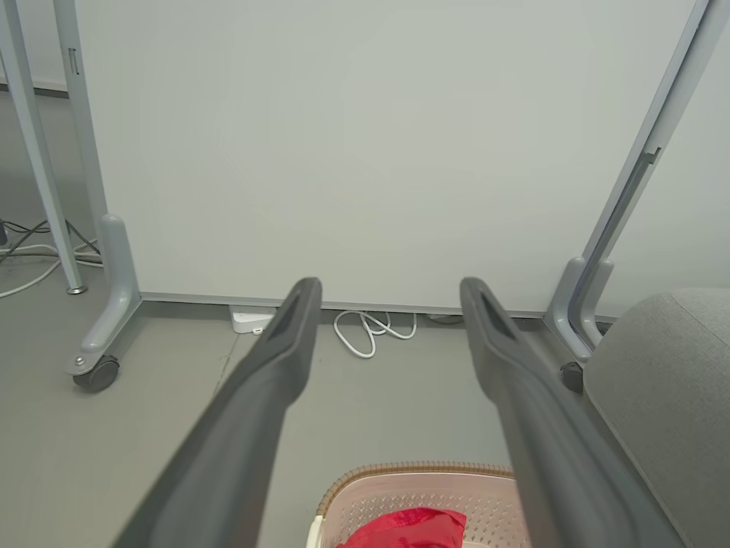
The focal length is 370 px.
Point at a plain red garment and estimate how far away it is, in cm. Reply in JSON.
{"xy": [419, 527], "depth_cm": 38.9}
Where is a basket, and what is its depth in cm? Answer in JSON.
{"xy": [378, 489], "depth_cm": 43.7}
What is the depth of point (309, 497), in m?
0.531
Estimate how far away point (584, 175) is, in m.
0.740
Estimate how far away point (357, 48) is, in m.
0.567
